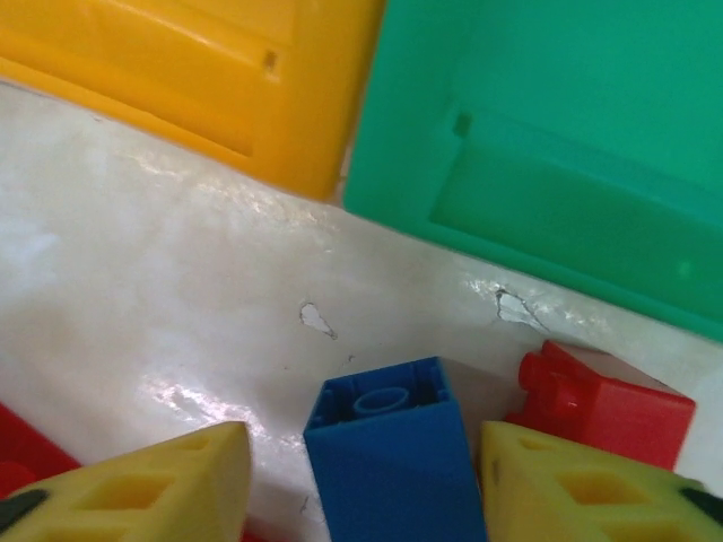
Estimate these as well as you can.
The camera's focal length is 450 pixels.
What is the current distance between the fingertips and the red lego near (591, 400) (centimeters)? Reply in plain English.
4.6 cm away.
how much to nudge the hand left or right for the long blue lego near (385, 439)
(in centimeters) Reply in plain English.
It's 0.4 cm right.
